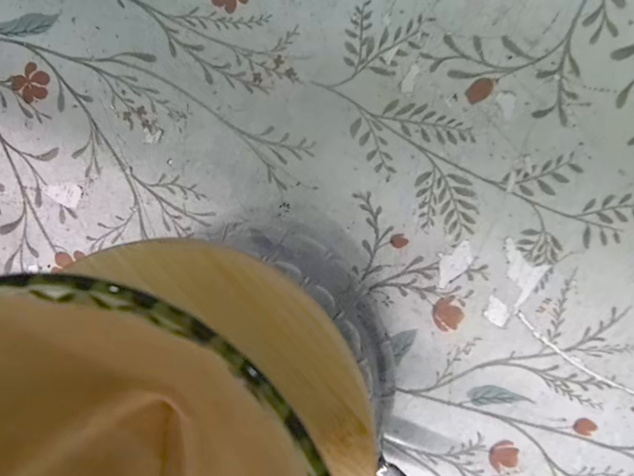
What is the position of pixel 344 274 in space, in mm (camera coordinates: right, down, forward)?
(10, 14, 247)

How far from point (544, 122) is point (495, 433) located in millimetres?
113

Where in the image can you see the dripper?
(305, 439)

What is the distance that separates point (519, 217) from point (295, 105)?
95 mm

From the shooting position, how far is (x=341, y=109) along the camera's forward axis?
0.801 ft

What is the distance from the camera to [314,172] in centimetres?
24.6

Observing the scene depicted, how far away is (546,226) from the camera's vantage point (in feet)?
0.789

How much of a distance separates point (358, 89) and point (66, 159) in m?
0.122

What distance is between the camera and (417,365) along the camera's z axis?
0.248m

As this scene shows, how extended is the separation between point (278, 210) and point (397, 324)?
0.063m

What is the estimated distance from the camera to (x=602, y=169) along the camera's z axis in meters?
0.238

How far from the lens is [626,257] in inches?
9.40

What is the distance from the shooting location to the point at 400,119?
0.242m

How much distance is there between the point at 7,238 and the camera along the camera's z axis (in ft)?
0.851

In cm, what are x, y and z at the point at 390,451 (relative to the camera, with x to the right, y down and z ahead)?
(2.9, 8.0, 25.0)
